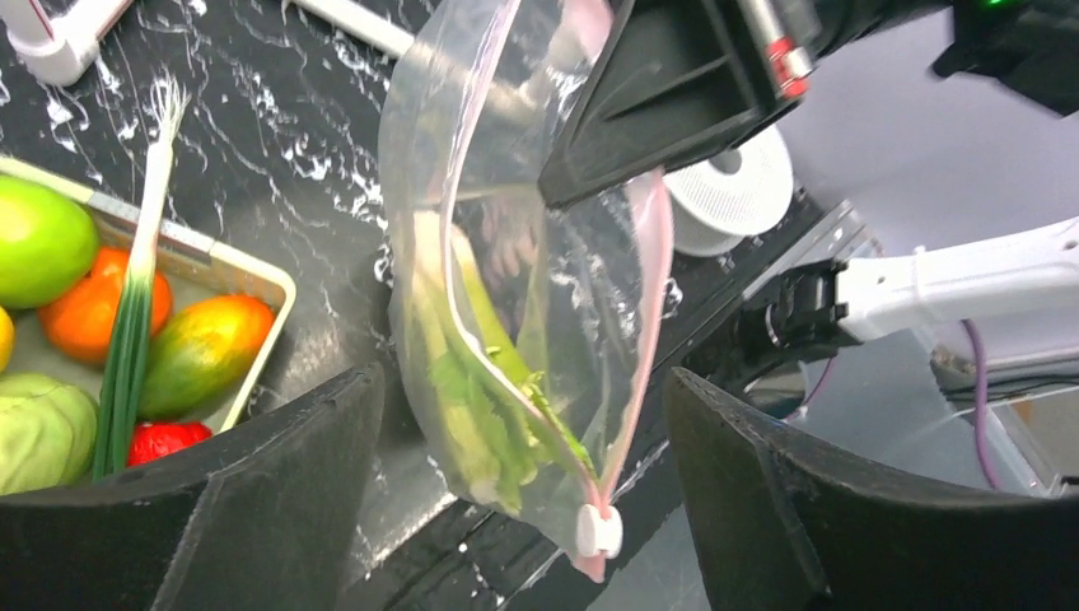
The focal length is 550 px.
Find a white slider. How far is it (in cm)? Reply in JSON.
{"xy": [597, 530], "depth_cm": 16.9}
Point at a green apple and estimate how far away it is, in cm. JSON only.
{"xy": [37, 241], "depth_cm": 32.0}
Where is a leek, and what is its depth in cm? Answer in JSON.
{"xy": [132, 332], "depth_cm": 34.8}
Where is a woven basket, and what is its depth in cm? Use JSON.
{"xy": [241, 267], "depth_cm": 38.3}
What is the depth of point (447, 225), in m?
0.182
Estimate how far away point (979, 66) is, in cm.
22.6
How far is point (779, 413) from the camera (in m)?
0.629
